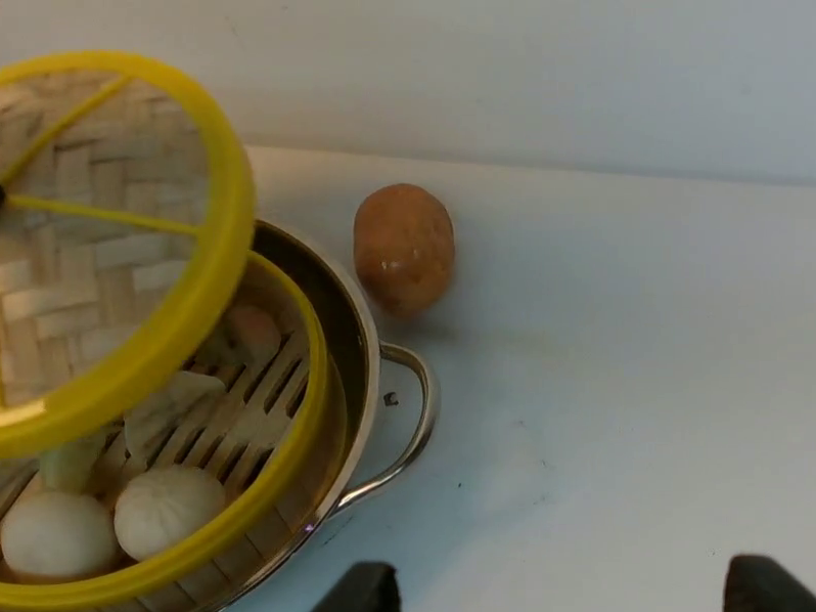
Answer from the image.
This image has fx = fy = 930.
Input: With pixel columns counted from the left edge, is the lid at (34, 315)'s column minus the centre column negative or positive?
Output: negative
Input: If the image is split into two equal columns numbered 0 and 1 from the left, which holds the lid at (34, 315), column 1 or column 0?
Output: column 0
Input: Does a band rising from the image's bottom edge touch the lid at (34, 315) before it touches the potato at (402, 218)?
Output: yes
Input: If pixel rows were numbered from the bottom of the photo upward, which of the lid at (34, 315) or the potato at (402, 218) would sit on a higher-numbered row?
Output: the potato
